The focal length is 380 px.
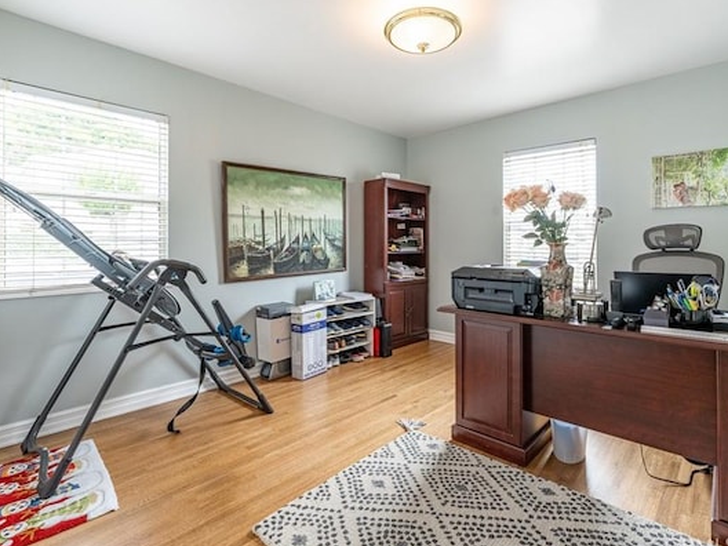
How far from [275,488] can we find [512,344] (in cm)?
151

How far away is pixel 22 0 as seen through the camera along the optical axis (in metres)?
2.45

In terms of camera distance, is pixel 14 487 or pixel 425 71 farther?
pixel 425 71

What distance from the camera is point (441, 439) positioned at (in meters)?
2.50

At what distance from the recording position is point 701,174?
119 inches

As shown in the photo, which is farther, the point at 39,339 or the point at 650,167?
the point at 650,167

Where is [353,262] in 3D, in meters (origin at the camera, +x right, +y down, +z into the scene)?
(-0.11, -0.13, 4.77)

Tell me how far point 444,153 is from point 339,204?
1.60 m

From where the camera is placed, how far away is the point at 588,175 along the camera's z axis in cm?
371

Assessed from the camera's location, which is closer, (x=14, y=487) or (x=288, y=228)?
(x=14, y=487)

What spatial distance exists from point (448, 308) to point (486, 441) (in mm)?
843

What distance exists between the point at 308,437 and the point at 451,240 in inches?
124

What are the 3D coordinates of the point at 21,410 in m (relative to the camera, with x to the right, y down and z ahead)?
(-2.22, 0.89, 2.70)

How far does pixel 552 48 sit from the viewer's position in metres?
2.76

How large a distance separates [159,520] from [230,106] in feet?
10.5

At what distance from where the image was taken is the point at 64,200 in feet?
9.22

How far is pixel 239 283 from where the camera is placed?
3721mm

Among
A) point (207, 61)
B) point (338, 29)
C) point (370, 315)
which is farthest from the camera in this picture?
point (370, 315)

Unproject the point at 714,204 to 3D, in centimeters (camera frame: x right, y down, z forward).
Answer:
(294, -57, 298)

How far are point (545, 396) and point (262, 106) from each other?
3.51 metres

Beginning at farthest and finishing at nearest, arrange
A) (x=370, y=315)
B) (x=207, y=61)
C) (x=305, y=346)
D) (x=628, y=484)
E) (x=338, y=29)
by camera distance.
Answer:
(x=370, y=315), (x=305, y=346), (x=207, y=61), (x=338, y=29), (x=628, y=484)

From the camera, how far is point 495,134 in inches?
173

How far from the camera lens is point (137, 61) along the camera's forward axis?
10.1 feet
